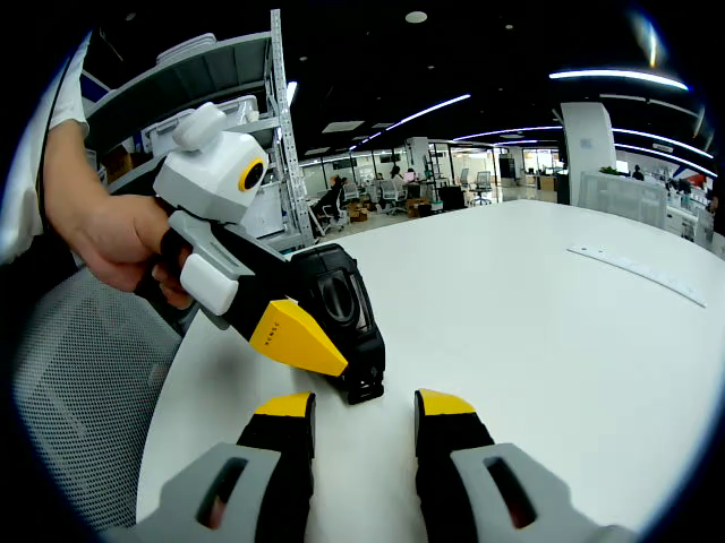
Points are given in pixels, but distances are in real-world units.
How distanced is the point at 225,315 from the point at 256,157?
11.0 cm

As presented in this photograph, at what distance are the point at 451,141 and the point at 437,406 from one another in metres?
6.639

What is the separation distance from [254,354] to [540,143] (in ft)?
23.954

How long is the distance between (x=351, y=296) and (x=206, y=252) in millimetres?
86

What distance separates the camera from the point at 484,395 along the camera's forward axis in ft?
0.400

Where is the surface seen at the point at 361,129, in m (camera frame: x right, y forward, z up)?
(-0.104, 5.083, 3.725)

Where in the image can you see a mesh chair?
[68, 386]

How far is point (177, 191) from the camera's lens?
0.359ft

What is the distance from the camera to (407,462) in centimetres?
9.5

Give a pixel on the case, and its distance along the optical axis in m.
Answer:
(341, 311), 0.139 m

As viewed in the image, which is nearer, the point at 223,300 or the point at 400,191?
the point at 223,300

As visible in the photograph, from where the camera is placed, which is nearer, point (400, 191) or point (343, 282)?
point (343, 282)

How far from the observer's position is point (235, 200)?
0.485ft

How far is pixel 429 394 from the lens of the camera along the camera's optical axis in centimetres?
9.9

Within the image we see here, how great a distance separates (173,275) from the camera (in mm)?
130

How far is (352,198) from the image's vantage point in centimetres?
551.0

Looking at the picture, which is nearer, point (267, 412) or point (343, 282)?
point (267, 412)

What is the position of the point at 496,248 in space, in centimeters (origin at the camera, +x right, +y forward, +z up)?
(21.3, 34.8, 5.2)

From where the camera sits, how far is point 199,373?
0.180m
